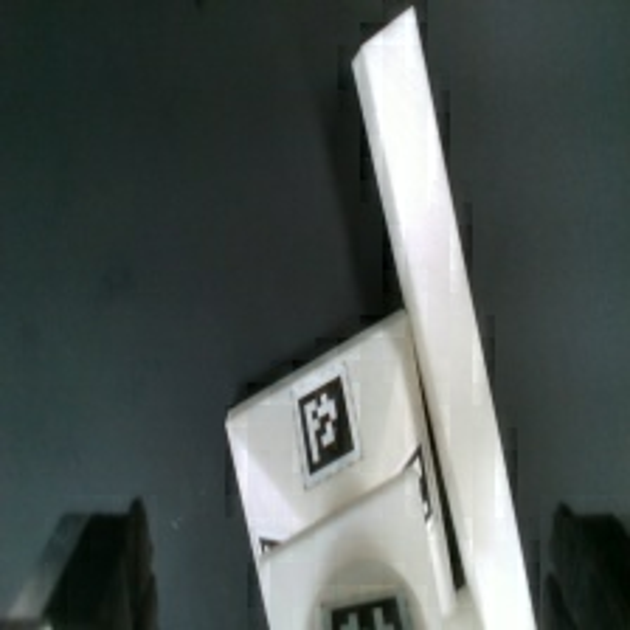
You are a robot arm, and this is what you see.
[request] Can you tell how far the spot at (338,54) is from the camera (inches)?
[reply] 7.4 in
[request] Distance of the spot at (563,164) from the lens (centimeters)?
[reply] 19.8 cm
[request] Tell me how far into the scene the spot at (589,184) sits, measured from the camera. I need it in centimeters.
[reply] 20.0 cm
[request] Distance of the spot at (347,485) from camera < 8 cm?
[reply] no
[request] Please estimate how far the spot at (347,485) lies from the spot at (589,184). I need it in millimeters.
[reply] 132 mm
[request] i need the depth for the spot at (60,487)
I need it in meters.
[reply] 0.204 m
